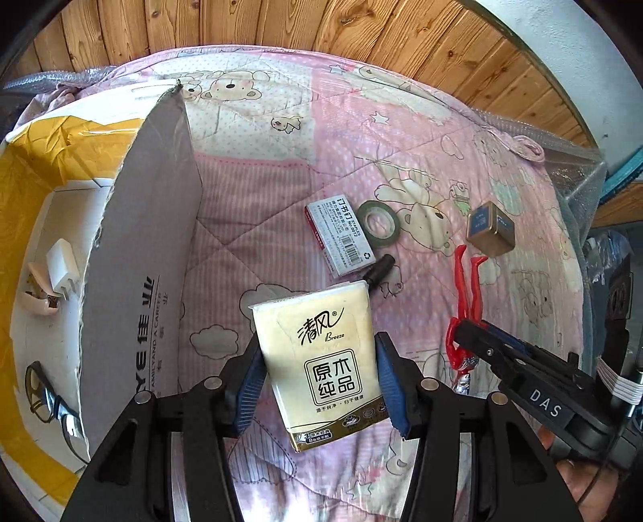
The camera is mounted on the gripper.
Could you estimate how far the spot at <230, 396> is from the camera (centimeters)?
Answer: 7.1
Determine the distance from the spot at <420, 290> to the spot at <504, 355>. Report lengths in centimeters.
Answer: 12.2
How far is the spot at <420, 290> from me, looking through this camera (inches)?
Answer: 9.1
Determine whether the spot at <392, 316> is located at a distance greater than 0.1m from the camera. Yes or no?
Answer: yes
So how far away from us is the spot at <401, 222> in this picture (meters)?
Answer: 0.245
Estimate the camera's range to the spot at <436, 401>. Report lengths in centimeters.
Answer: 6.7
